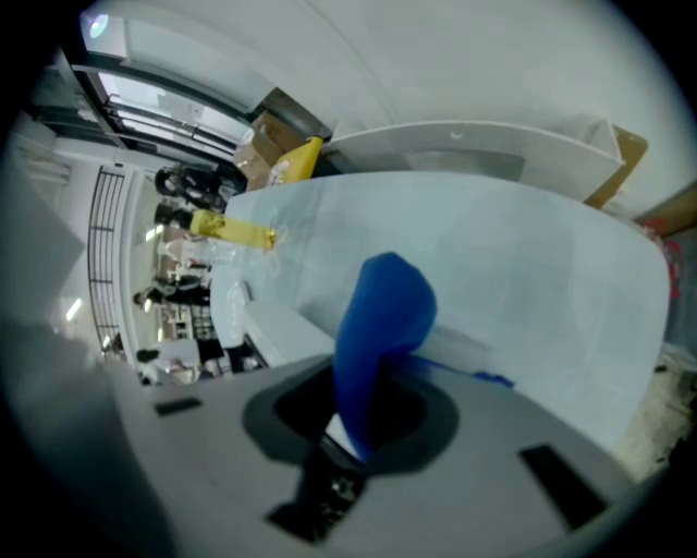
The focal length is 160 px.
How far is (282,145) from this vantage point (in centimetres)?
86.6

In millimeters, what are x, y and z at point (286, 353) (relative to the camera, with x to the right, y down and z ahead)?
(-55, 67, 122)

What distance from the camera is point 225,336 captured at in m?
0.479

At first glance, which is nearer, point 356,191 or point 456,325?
point 456,325

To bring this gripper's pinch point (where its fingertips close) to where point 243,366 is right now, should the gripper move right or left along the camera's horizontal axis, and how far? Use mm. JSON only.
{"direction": "left", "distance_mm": 106}

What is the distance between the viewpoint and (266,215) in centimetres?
32.8

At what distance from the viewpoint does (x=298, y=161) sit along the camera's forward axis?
636 millimetres

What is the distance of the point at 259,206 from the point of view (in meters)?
0.360

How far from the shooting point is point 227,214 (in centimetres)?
58.6

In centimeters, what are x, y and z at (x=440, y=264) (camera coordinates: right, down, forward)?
(7.6, -0.8, 13.2)

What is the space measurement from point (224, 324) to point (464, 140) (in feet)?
3.392

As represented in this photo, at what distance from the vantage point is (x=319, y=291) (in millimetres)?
209

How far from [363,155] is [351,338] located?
0.802 meters

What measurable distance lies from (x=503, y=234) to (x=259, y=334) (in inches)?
9.21

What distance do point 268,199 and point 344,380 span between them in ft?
1.288

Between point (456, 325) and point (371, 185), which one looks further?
point (371, 185)

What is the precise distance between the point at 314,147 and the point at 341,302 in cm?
74.1

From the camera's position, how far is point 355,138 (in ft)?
1.797

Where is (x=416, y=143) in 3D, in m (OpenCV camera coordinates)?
(0.228, -0.471, 0.478)

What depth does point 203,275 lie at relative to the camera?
2989mm

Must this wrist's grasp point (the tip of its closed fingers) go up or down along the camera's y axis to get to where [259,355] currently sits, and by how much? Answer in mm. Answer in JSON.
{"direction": "down", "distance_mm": 27}

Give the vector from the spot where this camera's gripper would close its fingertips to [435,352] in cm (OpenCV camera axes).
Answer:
(7.8, 1.6, 2.0)

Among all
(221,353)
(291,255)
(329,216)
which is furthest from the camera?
(221,353)

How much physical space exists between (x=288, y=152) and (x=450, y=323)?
4.104 feet

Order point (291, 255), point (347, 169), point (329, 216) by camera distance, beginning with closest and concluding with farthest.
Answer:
point (329, 216)
point (291, 255)
point (347, 169)

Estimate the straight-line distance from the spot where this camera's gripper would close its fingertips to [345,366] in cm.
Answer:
2.6

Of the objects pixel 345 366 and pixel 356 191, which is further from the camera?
pixel 356 191
